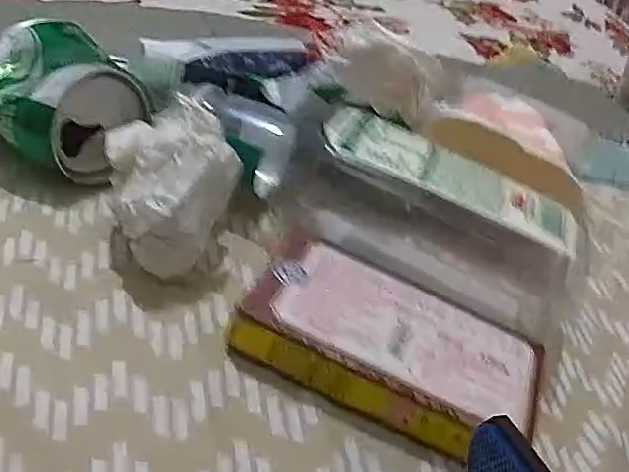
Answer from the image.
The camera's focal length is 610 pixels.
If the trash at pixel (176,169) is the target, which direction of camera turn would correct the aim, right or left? Left.
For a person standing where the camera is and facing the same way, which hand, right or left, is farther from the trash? Right.
